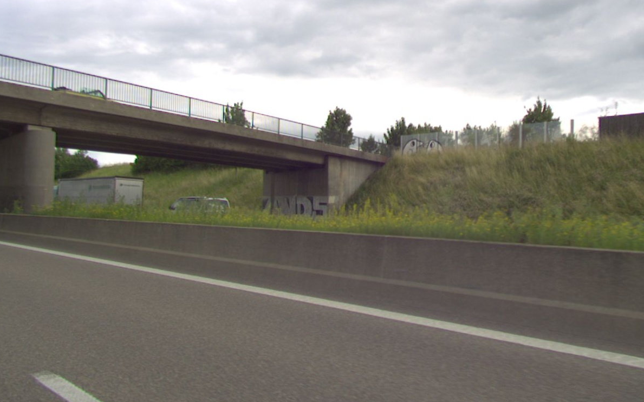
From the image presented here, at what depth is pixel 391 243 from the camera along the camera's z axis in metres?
7.71

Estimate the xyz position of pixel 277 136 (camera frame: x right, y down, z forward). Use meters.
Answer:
(-2.91, -4.31, 37.27)

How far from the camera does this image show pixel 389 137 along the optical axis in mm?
76574

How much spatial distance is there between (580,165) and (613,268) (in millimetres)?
30624

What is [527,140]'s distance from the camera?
39657 mm

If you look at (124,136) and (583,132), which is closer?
(124,136)

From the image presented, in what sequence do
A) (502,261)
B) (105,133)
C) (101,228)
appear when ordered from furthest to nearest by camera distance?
(105,133), (101,228), (502,261)

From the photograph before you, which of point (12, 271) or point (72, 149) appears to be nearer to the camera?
point (12, 271)

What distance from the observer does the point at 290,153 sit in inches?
1582

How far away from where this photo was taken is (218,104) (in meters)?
33.2

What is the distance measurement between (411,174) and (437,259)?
36.3 meters

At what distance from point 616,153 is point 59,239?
30690 mm

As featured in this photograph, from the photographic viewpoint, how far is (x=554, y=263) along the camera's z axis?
233 inches

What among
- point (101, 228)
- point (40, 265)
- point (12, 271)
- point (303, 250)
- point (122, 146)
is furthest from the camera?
point (122, 146)

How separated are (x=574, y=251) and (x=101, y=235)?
13.0 metres

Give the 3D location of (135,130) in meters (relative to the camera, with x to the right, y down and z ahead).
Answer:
(-9.88, -3.72, 30.38)

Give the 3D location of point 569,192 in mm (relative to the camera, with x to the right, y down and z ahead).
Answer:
(14758, -445, 30757)

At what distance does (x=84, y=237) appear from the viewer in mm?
16169

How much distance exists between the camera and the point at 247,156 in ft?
131

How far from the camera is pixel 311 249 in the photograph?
29.5 ft

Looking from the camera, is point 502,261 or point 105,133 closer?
point 502,261

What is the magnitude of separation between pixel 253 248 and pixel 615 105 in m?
36.1

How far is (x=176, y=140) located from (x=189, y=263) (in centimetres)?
2185
